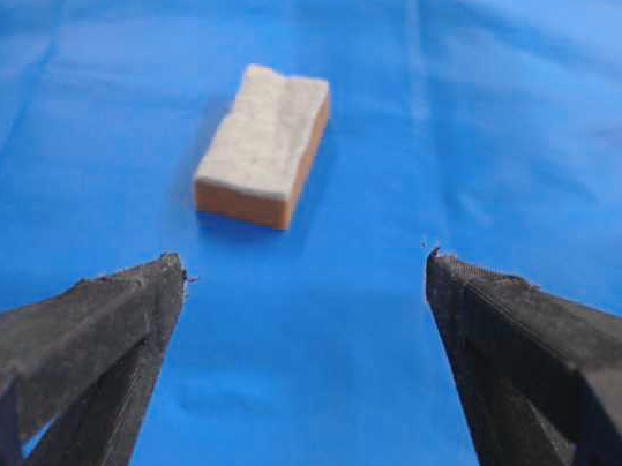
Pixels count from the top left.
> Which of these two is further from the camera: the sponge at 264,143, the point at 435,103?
the point at 435,103
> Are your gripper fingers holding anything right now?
No, they're empty.
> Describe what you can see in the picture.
A rectangular block that looks like a sponge, with a pale top and orange-brown sides, lies on a blue sheet beyond my two open, dark fabric-covered gripper fingers.
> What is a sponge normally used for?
It is normally used for wiping, scrubbing and cleaning surfaces or dishes.
